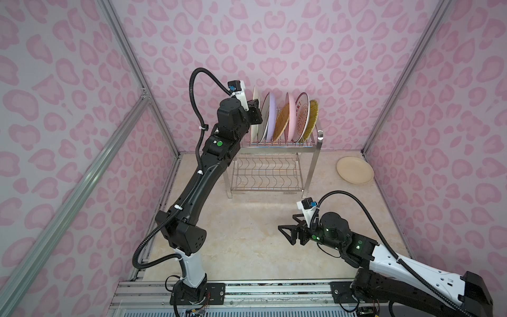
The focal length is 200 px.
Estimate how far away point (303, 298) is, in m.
0.74
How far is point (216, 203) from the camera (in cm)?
100.5
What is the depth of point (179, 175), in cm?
112.8
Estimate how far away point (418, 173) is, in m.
0.87
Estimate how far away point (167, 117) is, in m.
1.06
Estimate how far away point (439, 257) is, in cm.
76.6
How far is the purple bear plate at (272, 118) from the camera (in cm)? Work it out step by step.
Physical size ≈ 17.3 cm
Opposite edges: (270, 142), (273, 94)
Apparent size = √((273 - 270)² + (142 - 94)²) = 48 px
Depth = focal length · physical size / apparent size = 200 · 17.3 / 48 = 72.1 cm
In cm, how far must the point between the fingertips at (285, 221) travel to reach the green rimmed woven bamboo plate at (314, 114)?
41.1
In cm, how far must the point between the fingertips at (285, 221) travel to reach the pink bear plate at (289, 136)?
31.7
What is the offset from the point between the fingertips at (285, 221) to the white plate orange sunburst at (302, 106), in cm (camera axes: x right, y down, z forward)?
8.0, -45.7, 8.8
